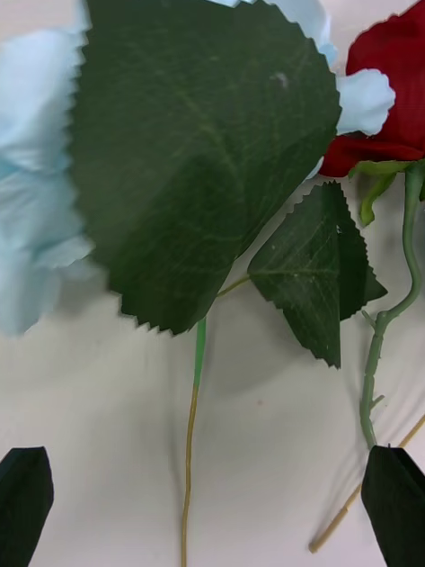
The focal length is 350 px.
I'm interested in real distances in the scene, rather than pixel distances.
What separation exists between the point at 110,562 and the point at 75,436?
79 mm

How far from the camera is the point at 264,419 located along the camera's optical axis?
0.20 meters

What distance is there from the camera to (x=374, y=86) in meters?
0.13

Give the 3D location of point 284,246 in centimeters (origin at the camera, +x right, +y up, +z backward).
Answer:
(3.0, 1.5, -14.6)

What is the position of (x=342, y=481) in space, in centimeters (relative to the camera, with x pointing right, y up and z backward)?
(8.6, -13.0, -23.1)

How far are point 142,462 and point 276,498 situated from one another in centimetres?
9.1

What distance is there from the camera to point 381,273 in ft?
0.70

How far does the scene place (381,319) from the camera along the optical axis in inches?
8.42

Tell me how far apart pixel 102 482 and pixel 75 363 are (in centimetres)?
6.8

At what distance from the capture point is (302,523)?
22.7 centimetres

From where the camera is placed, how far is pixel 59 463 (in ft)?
0.57

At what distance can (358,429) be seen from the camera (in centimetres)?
22.8

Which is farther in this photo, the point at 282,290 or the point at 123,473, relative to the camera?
the point at 123,473

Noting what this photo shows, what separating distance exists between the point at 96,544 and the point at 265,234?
188 millimetres

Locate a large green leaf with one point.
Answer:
(193,157)

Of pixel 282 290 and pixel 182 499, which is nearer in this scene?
pixel 282 290

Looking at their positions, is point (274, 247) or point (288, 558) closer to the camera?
point (274, 247)

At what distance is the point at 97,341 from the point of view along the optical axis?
16.9cm
